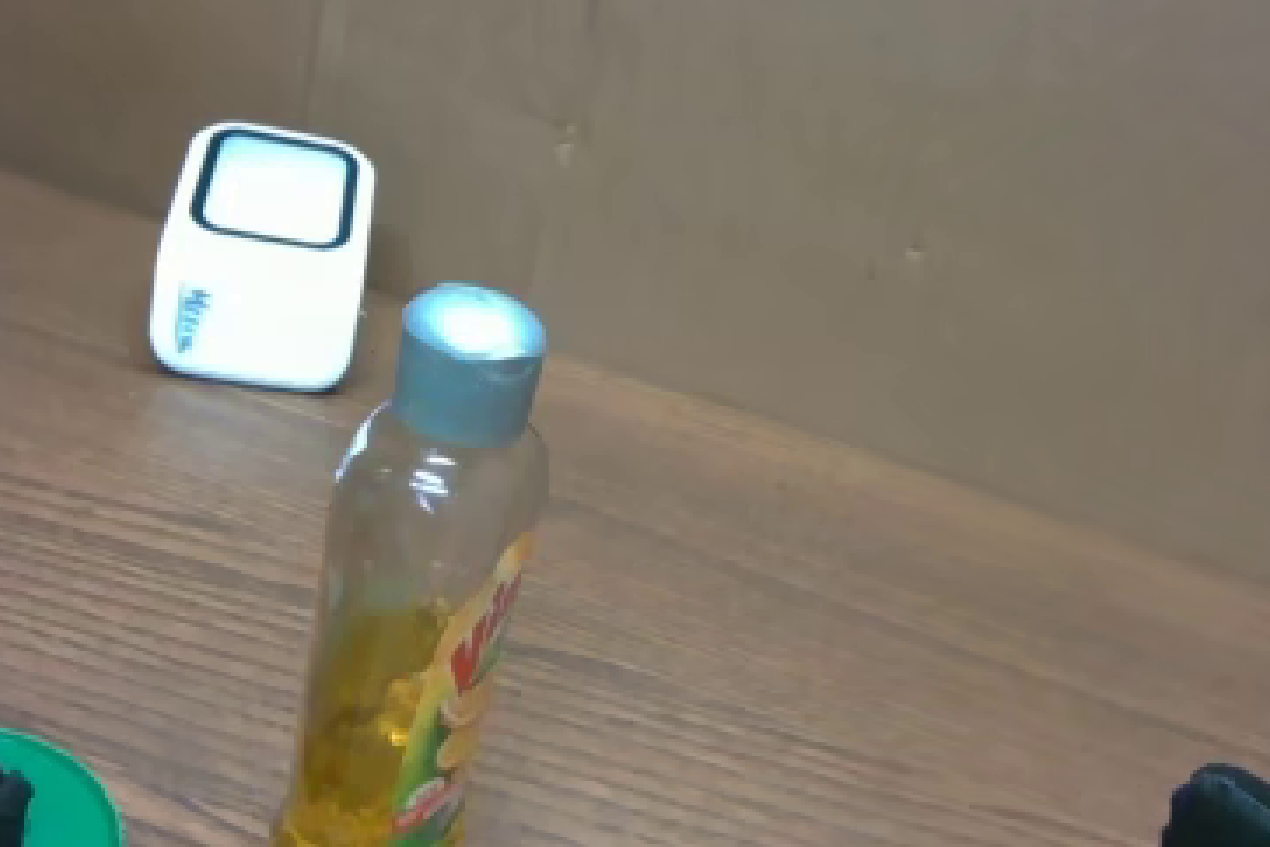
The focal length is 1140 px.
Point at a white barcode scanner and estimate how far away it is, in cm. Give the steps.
Position in the image: (264, 243)
Edge pixels: (163, 241), (360, 270)
Size in pixels = sqrt((360 - 163)^2 + (270 - 241)^2) = 199 px
True size ≈ 8.6 cm
Distance = focal length * true size / size in pixels = 1140 * 8.6 / 199 = 49.3 cm
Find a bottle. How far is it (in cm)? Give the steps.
Position in the image: (442, 474)
Edge pixels: (324, 588), (500, 631)
Size in pixels = sqrt((500 - 324)^2 + (631 - 588)^2) = 181 px
True size ≈ 4.0 cm
Distance = focal length * true size / size in pixels = 1140 * 4.0 / 181 = 25.2 cm
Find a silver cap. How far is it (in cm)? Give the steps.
Position in the image: (474, 337)
Edge pixels: (461, 441), (480, 288)
Size in pixels = sqrt((480 - 461)^2 + (441 - 288)^2) = 154 px
True size ≈ 3.3 cm
Distance = focal length * true size / size in pixels = 1140 * 3.3 / 154 = 24.4 cm
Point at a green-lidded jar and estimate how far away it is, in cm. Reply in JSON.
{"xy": [78, 845], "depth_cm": 19.4}
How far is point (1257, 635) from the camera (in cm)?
55.4
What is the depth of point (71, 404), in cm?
47.4
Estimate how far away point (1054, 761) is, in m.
0.42
